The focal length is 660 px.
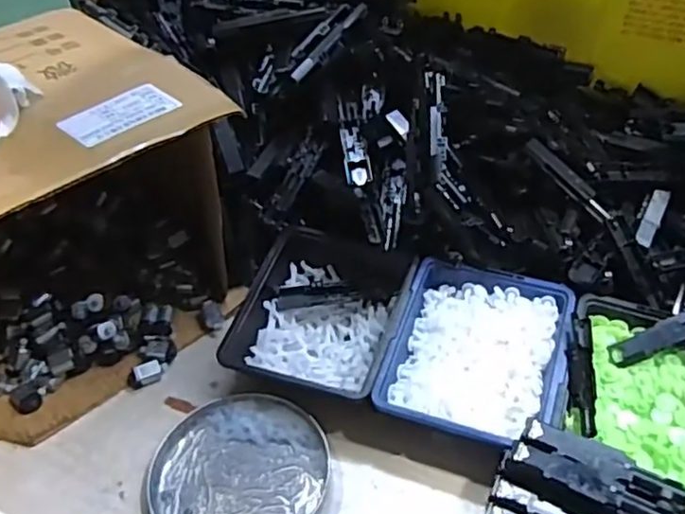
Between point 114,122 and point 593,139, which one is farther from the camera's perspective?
point 593,139

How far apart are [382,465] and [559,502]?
0.16 metres

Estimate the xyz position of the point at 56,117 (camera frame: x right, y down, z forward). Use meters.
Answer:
(-0.235, -0.115, 0.553)

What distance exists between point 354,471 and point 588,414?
201mm

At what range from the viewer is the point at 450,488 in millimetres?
547

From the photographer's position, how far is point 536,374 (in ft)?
1.85

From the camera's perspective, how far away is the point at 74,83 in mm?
589

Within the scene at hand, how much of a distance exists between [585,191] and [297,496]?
0.38 m

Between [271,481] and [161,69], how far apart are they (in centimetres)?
37.6

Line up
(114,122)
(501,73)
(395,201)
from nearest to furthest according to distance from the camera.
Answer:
(114,122) < (395,201) < (501,73)

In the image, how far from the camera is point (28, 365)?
0.64 m

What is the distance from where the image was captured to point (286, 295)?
2.152 feet

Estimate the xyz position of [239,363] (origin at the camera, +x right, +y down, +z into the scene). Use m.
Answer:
(-0.092, 0.096, 0.601)

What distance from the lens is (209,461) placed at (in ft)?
1.89

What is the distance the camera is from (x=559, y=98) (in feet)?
2.29

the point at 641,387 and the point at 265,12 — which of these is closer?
the point at 641,387

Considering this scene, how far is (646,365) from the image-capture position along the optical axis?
0.56 meters

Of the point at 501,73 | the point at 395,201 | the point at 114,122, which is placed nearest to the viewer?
the point at 114,122

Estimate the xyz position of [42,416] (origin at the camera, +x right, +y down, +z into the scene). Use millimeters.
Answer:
(-273, 145, 613)

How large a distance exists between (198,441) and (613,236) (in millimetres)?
420

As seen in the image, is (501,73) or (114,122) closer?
(114,122)

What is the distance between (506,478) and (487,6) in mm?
505

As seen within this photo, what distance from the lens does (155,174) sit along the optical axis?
81.4cm
